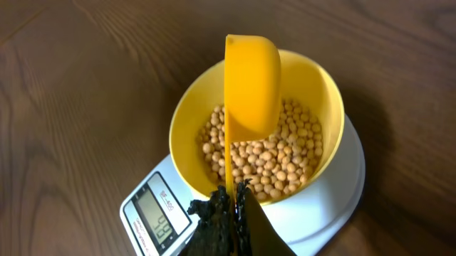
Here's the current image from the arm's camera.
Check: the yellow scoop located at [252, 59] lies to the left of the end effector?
No.
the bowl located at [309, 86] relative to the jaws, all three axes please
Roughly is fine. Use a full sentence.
Seen from the gripper's frame, the fingertips reach the bowl by moving 60 mm to the right, 29 mm up and 92 mm forward.
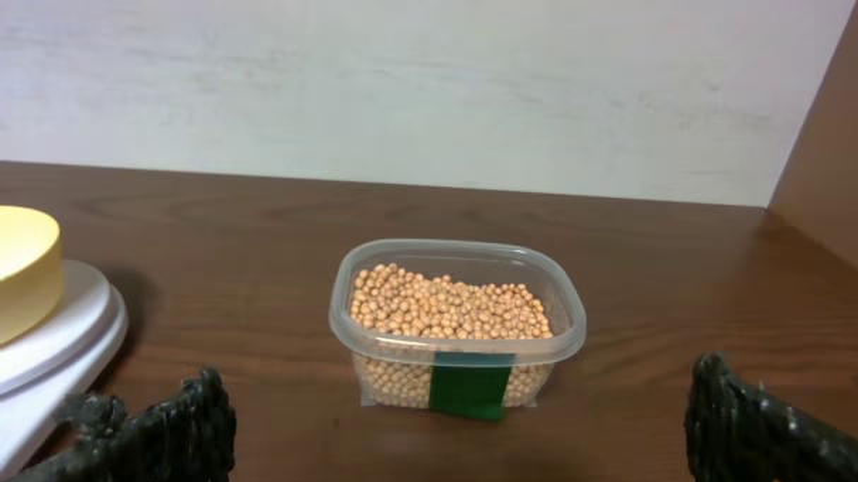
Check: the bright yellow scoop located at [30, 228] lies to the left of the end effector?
Yes.
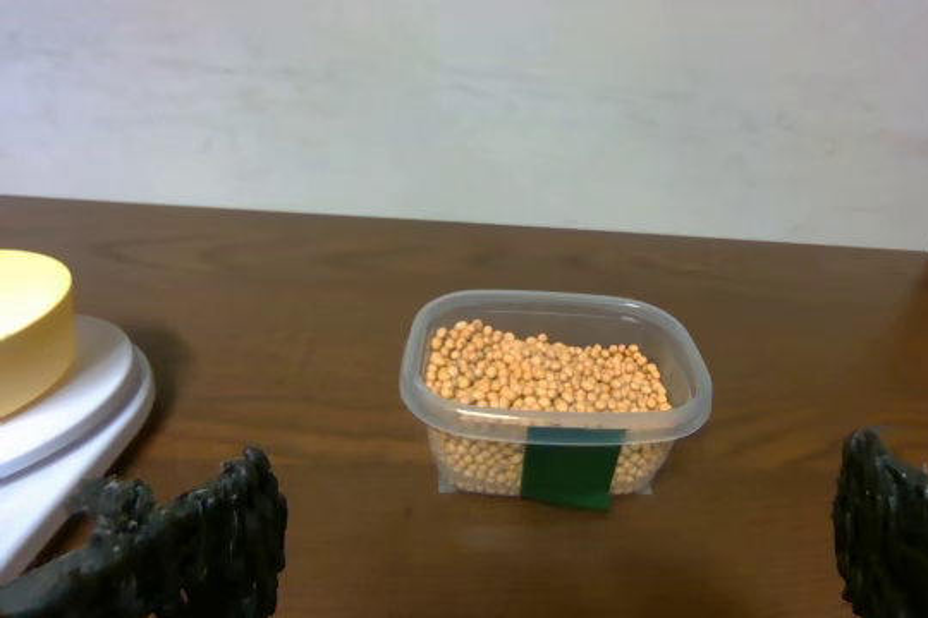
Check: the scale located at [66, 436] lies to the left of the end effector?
Yes.
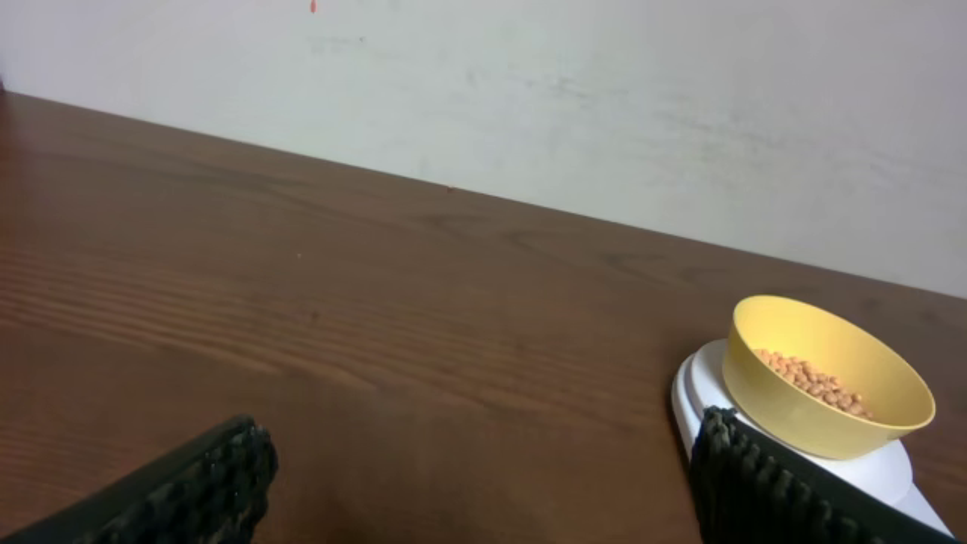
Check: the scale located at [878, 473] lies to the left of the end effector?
No.
